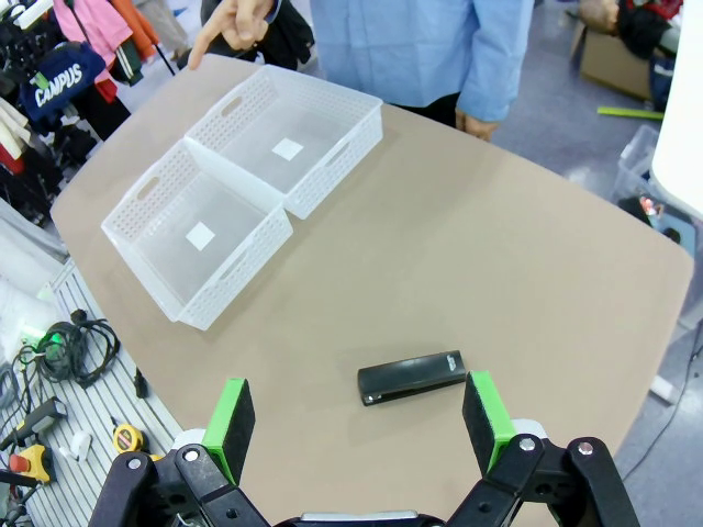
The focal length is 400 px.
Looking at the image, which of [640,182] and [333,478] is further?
[640,182]

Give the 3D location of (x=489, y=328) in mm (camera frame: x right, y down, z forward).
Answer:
(160, 67, 445)

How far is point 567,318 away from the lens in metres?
0.425

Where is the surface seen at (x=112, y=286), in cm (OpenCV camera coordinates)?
(-42.8, 2.6, 62.3)

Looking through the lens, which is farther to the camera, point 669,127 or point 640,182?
point 640,182

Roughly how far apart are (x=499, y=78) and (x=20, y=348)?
114.8 cm

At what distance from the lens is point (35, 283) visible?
5.162 ft

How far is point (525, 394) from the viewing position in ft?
1.313

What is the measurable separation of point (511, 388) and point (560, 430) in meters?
0.077

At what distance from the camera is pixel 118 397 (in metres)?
0.675

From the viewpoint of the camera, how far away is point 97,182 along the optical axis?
2.581ft

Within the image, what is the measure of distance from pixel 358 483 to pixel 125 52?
6.696 ft

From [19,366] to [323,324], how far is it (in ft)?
2.661

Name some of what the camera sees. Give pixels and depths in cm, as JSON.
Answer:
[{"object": "rigid stapler", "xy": [413, 377], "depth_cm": 40.2}]

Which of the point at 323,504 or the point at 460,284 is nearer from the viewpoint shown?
the point at 323,504

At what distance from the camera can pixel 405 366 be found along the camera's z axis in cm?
40.8

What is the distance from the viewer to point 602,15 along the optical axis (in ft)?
4.433

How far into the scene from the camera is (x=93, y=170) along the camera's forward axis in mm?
818
